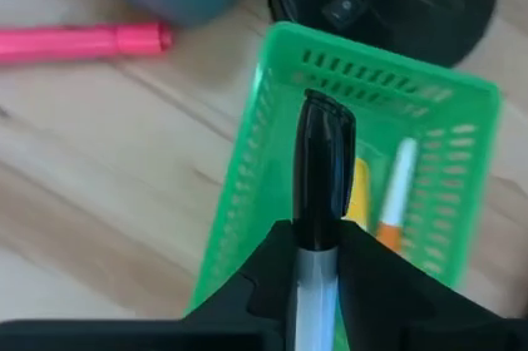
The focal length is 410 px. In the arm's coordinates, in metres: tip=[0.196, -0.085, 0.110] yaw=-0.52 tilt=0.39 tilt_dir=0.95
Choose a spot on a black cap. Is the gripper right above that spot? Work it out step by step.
Black cap: at (316, 169)
Spot straight below the gripper: (317, 235)
Gap right in the picture ≈ -0.002 m
Gap up in the picture ≈ 0.017 m
Picture right, in the arm's axes = (cos(yaw), sin(yaw)) = (cos(-0.52), sin(-0.52)) = (0.868, -0.497)
Picture up, in the arm's axes = (-sin(yaw), cos(yaw)) = (0.497, 0.868)
Move = gap right × picture right + gap up × picture up = -0.002 × (0.868, -0.497) + 0.017 × (0.497, 0.868) = (0.007, 0.016) m
Goal = tip + move = (0.196, -0.085) + (0.007, 0.016) = (0.203, -0.069) m
Distance to move = √(0.007² + 0.016²) = 0.017 m
Lined up (within 0.02 m)? 0.017 < 0.02, so yes
